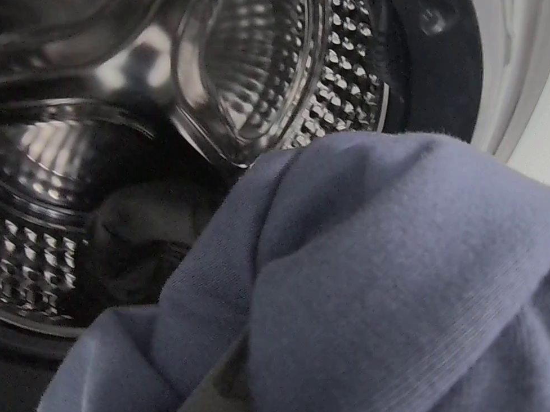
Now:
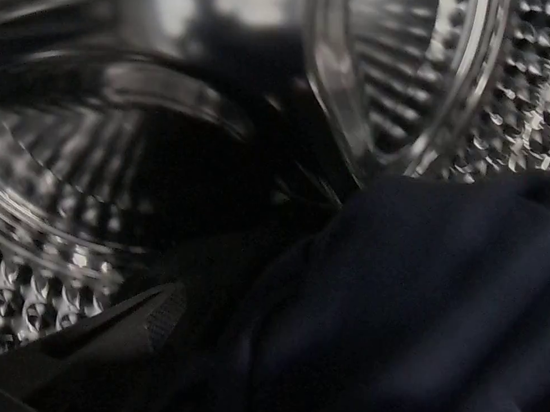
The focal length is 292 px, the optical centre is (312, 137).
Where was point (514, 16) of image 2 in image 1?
[326, 45]
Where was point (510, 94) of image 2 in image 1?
[323, 97]
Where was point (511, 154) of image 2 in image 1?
[323, 136]
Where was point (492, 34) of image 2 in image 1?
[314, 57]
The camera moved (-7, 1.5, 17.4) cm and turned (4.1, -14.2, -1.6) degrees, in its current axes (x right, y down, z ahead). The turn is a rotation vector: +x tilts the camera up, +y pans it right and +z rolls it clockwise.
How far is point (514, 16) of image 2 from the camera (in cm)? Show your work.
Match in image 1: (326, 45)
Lens distortion: too large to triangulate
Depth ≈ 23.9 cm
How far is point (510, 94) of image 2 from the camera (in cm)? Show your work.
Match in image 1: (323, 97)
Lens distortion: too large to triangulate
Depth ≈ 25.6 cm
